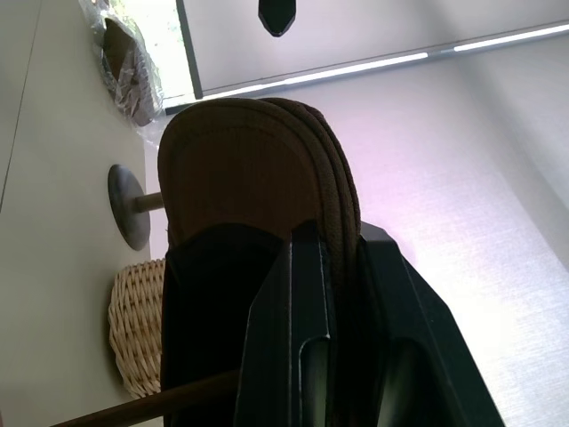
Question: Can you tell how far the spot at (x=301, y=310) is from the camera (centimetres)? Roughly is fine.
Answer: around 6 centimetres

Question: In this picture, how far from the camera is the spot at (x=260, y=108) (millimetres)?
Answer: around 106 millimetres

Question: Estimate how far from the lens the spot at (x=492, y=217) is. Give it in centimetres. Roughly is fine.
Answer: around 73 centimetres

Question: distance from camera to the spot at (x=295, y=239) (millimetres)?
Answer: around 80 millimetres

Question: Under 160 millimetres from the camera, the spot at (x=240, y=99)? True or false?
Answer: true

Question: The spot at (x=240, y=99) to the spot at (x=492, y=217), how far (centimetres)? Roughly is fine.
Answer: around 77 centimetres

